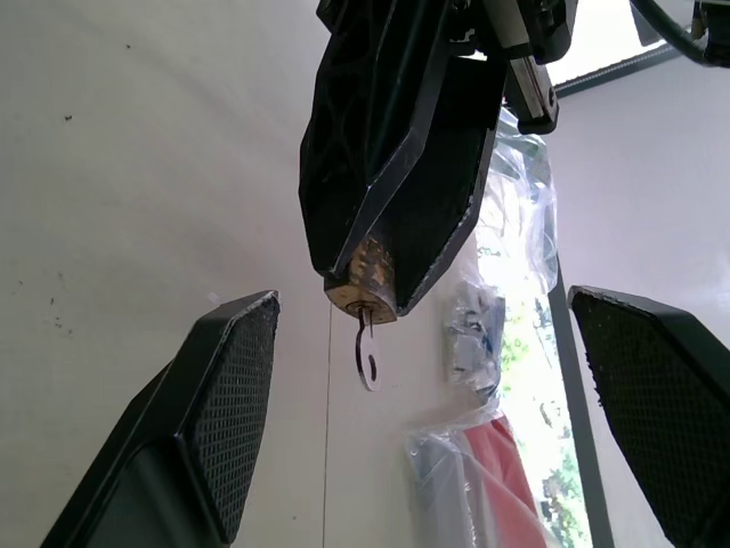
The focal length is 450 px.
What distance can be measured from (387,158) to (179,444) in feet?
0.197

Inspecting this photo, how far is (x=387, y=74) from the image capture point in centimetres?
8.6

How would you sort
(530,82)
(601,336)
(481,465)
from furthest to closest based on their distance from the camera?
(481,465), (530,82), (601,336)

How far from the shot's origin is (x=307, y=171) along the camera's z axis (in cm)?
9.4

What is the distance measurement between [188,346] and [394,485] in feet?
1.020

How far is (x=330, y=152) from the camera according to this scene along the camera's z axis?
0.091 metres

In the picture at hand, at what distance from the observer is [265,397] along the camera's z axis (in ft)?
0.287

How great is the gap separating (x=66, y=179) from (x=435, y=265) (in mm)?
148

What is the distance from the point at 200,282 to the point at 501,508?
1.001 feet

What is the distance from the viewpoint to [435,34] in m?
0.088

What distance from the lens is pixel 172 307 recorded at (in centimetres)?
20.1

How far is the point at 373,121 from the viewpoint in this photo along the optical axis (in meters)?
0.087

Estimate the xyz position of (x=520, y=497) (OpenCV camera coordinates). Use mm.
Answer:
(144, 199, 396)

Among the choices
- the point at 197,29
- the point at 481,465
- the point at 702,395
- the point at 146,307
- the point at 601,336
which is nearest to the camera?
the point at 702,395

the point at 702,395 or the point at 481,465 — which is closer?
the point at 702,395

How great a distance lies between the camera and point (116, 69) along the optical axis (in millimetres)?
204

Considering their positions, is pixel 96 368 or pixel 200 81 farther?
pixel 200 81

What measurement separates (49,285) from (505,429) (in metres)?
0.418

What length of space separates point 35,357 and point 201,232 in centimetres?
9.6

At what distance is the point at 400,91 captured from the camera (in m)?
0.086

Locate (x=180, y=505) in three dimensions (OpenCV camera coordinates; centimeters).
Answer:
(-2.4, 3.1, 6.0)

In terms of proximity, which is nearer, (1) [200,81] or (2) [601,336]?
(2) [601,336]

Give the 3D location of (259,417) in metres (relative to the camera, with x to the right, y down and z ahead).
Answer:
(-0.018, 0.027, 0.083)
